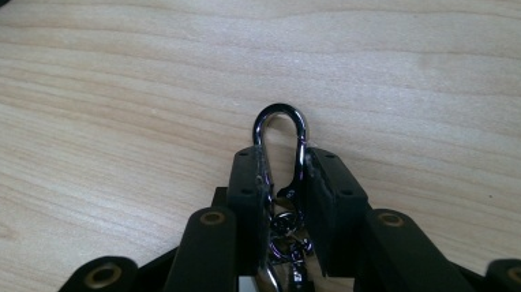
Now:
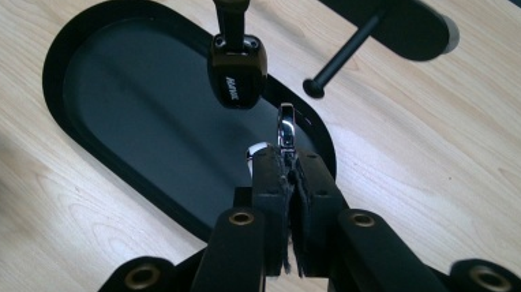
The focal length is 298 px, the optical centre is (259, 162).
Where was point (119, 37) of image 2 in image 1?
out of view
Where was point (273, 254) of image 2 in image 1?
on the gripper
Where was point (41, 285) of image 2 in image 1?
out of view
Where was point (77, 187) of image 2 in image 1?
out of view
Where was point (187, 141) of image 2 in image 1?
out of view
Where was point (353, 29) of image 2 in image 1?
out of view
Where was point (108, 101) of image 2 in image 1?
out of view
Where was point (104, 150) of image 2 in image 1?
out of view
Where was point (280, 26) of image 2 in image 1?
out of view
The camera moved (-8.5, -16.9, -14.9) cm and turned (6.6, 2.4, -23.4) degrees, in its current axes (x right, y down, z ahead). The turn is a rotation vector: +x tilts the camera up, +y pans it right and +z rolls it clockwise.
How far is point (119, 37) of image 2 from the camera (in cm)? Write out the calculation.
Match in image 1: out of view, so can't triangulate
Depth by eye ~ 30.8 cm
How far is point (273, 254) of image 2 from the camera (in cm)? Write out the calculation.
Match in image 1: it moves with the camera, so can't triangulate
Depth by eye ~ 8.1 cm
